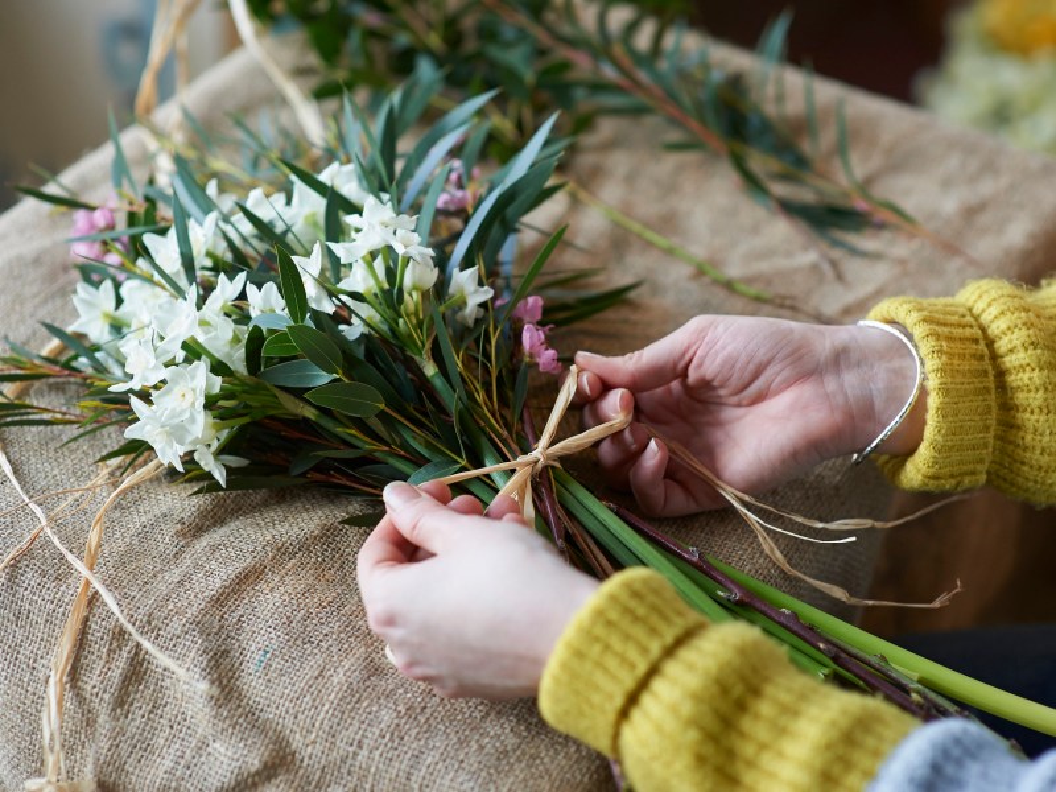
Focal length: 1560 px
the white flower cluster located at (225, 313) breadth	14.9 centimetres.
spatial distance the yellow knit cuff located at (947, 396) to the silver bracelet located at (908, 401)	2.4 centimetres.
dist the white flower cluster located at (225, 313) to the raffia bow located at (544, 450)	16.0 centimetres.
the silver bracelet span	6.9 centimetres.
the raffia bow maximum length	9.2 centimetres.
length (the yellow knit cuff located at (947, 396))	9.2 centimetres.
